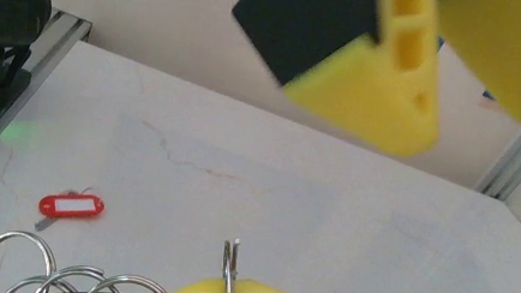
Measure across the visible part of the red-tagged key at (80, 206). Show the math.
True size ≈ 4.7 cm
Edge pixels: (40, 206), (103, 206)
Apparent size = 103 - 40 = 63 px
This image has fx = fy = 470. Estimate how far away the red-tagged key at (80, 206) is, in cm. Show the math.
Depth = focal length · true size / apparent size = 470 · 4.7 / 63 = 35.1 cm
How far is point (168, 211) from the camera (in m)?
0.41
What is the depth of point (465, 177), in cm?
82.5
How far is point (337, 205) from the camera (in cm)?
53.8
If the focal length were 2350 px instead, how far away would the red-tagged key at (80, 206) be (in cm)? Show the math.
Depth = focal length · true size / apparent size = 2350 · 4.7 / 63 = 175.3 cm
